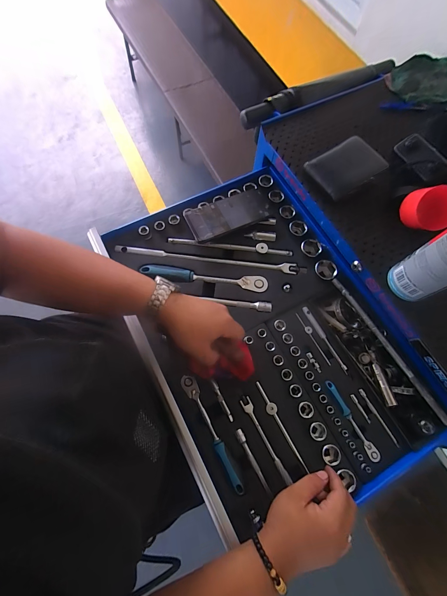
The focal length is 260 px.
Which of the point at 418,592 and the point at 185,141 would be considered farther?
the point at 185,141

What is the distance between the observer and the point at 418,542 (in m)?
1.089

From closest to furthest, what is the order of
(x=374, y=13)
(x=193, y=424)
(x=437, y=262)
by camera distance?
1. (x=437, y=262)
2. (x=193, y=424)
3. (x=374, y=13)

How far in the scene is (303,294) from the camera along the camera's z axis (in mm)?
491

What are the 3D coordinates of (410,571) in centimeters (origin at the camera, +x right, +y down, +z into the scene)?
(75.2, 110.0, 105.4)

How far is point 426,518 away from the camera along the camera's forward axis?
1.096 meters

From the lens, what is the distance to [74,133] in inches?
69.49

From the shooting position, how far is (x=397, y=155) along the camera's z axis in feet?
1.559

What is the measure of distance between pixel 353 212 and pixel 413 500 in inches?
51.99

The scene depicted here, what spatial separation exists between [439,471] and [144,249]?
1.546 m

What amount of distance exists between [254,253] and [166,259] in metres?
0.172

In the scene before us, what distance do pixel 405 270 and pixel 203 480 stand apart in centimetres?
41.5

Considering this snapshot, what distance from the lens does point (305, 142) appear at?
19.96 inches

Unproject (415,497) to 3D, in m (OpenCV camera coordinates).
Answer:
(0.810, 0.843, 1.106)

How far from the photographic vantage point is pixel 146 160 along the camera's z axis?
1.743 meters

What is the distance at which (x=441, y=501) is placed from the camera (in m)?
1.113

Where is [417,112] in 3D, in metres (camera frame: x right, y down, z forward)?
(0.392, -0.376, 0.531)

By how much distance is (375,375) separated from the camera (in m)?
0.447

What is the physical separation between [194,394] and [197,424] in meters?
0.044

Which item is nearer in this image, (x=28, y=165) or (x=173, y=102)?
(x=173, y=102)

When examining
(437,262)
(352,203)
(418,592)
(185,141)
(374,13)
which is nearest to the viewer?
(437,262)

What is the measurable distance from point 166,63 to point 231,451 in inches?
74.11
